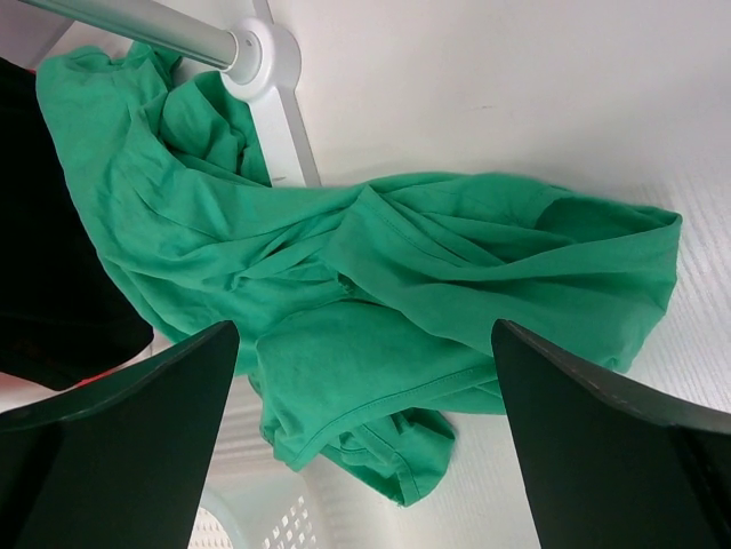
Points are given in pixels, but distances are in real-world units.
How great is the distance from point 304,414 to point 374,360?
0.06 meters

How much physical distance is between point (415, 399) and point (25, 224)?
319mm

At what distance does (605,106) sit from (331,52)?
185 mm

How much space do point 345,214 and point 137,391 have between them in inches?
8.15

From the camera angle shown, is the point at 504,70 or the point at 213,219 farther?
the point at 213,219

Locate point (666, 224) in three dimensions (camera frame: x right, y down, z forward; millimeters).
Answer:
(151, -28, 223)

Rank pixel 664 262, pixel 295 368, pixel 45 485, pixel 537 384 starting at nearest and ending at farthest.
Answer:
pixel 45 485, pixel 537 384, pixel 664 262, pixel 295 368

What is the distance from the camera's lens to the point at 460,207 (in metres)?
0.26

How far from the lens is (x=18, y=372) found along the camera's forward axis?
0.31 meters

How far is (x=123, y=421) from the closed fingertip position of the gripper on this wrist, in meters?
0.08

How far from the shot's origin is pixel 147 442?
0.09 m

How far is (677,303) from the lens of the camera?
23.1cm

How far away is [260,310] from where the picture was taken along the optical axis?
315 millimetres

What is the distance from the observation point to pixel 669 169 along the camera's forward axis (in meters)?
0.23

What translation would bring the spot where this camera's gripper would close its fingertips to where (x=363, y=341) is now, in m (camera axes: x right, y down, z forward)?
(0.000, 0.018, 0.109)

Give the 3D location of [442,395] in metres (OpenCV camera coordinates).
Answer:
(0.042, 0.064, 0.247)

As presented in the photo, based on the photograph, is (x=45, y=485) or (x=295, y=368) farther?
(x=295, y=368)

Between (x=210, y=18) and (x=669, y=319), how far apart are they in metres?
0.38

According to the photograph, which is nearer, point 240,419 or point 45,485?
point 45,485

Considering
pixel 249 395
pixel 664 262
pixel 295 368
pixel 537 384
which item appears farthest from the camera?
pixel 249 395

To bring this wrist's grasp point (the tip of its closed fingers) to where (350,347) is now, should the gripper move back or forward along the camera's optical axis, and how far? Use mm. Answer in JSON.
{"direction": "forward", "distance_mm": 109}

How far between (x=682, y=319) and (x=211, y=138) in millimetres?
323

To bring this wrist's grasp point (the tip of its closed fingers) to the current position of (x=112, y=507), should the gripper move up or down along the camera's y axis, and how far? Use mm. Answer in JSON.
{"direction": "down", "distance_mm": 23}

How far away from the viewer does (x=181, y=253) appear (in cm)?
28.6

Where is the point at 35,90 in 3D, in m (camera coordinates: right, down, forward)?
(-0.279, -0.160, 0.372)

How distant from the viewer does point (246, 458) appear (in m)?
0.39

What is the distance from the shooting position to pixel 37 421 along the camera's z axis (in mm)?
69
